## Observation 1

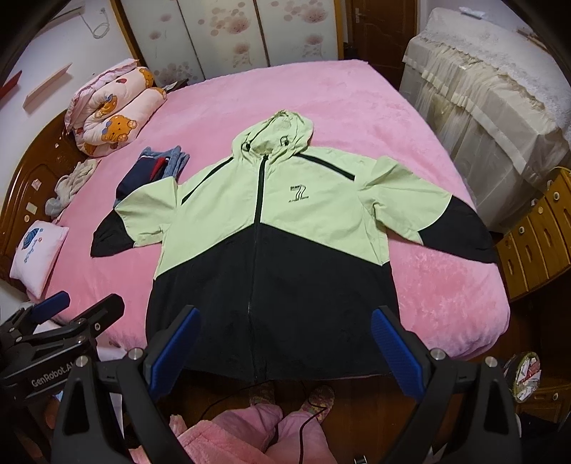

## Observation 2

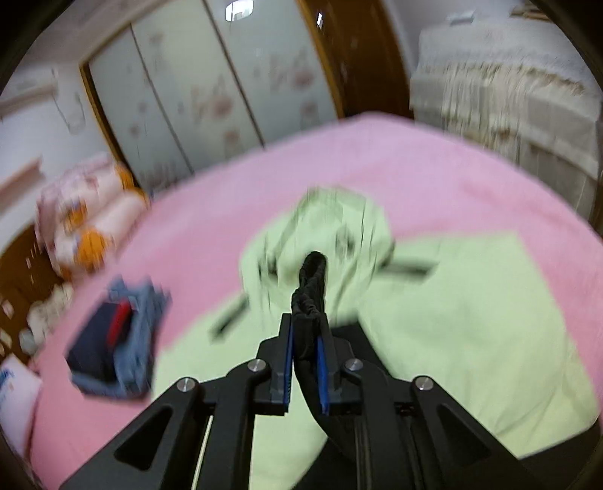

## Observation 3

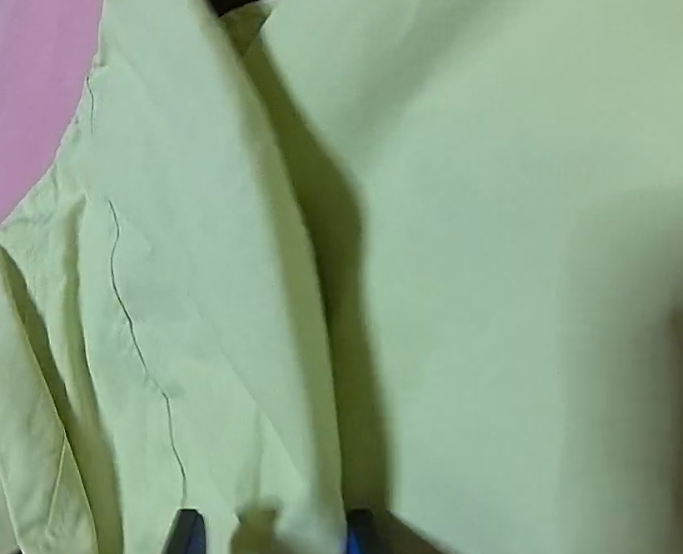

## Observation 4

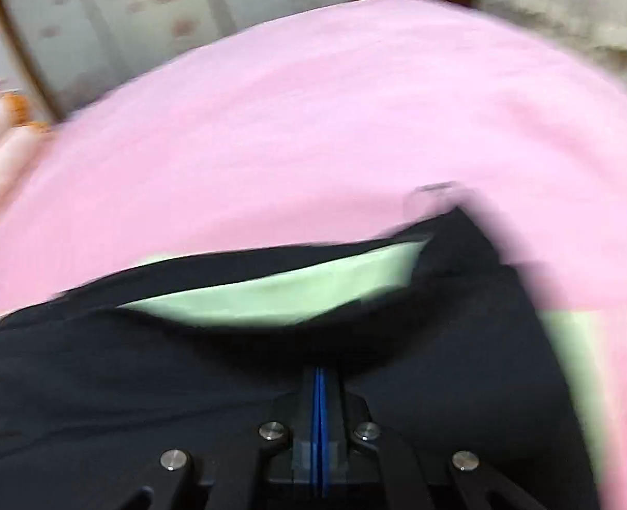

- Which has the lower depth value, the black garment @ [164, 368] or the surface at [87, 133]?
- The black garment @ [164, 368]
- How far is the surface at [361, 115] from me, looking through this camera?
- 23.8 centimeters
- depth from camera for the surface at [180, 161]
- 27.4 centimeters
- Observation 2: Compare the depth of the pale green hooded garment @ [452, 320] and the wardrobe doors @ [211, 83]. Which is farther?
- The wardrobe doors
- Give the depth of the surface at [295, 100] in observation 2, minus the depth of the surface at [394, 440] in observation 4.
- 150.8 centimeters
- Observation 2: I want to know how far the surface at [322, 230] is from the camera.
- 37.1 centimeters
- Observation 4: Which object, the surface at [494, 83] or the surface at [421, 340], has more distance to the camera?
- The surface at [494, 83]
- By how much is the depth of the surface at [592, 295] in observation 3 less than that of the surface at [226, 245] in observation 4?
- 8.9 centimeters
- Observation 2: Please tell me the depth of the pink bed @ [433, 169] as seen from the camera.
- 48.7 centimeters
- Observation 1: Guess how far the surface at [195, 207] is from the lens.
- 55.9 centimeters
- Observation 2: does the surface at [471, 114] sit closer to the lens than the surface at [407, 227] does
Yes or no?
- No
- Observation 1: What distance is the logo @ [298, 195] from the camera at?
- 53.2 centimeters
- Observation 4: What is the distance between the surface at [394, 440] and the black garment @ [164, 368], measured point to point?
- 11.2 centimeters
